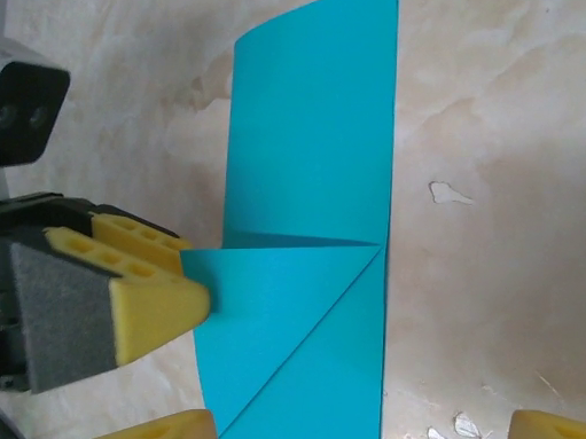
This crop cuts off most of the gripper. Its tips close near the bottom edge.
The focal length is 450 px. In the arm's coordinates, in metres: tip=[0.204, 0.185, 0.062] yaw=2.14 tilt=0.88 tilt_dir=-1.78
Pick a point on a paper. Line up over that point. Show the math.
Paper: at (289, 343)
Where the gripper would land: (480, 397)
Error right in the picture ~ -0.080 m
Error up in the picture ~ 0.013 m
Picture right, in the arm's axes = (cos(yaw), sin(yaw)) = (cos(2.14), sin(2.14)) = (-0.539, 0.842)
Picture up, in the arm's axes = (-sin(yaw), cos(yaw)) = (-0.842, -0.539)
Move = error right * picture right + error up * picture up = -0.080 * (-0.539, 0.842) + 0.013 * (-0.842, -0.539) = (0.032, -0.074) m
Target = tip + move = (0.204, 0.185) + (0.032, -0.074) = (0.236, 0.111) m
Length of the move = sqrt(0.032**2 + (-0.074)**2) = 0.081 m
Lined up to begin with (within 0.02 m)? 0.081 >= 0.02, so no
